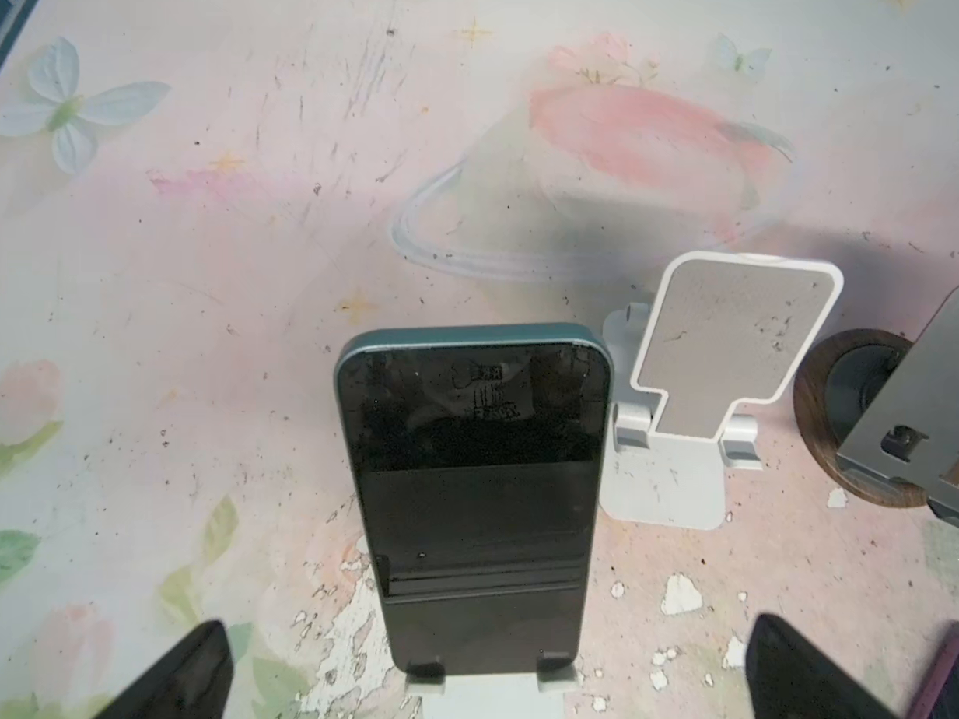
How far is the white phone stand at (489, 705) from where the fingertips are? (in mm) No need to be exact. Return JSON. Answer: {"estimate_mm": 182}
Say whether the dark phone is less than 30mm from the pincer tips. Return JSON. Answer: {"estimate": false}
